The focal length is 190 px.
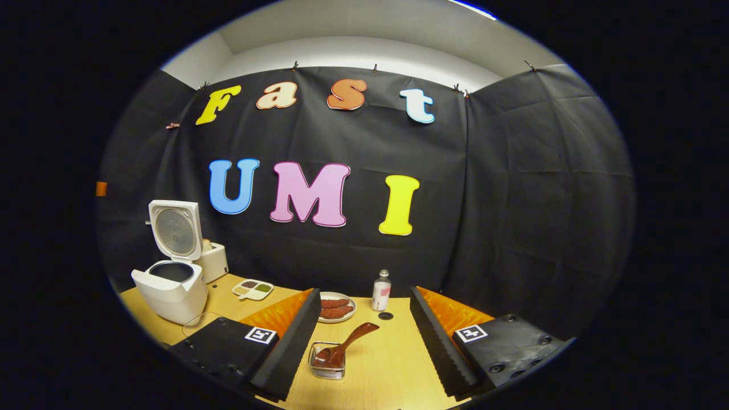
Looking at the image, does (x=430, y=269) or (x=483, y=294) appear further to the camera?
(x=430, y=269)

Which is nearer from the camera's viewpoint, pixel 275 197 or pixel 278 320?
pixel 278 320

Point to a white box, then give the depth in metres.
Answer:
[213, 262], 0.585 metres

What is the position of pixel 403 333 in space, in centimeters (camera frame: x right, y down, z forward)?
(12.0, 44.2, 43.4)

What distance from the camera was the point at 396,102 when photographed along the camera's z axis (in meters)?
0.788

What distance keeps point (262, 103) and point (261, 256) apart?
3.021 feet

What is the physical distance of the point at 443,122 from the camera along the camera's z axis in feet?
2.691

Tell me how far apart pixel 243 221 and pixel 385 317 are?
2.613 ft

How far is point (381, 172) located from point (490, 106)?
0.752m

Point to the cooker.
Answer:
(170, 289)

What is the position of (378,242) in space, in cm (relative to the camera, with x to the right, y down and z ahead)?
(6.1, 17.4, 80.8)

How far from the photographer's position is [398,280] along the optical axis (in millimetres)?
821

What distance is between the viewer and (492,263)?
0.610 m

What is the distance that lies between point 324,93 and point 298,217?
732 millimetres

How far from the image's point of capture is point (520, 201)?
52.7 centimetres

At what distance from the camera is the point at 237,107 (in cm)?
69.3

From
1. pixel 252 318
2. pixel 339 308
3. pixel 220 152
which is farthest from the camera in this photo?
pixel 220 152

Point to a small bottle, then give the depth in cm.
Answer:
(381,290), 56.9 cm

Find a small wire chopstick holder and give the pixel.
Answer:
(327, 364)

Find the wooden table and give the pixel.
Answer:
(387, 370)

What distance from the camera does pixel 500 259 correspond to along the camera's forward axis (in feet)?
1.898

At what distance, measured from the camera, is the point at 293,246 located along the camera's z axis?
788 millimetres

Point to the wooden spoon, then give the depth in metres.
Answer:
(345,345), 0.274 metres
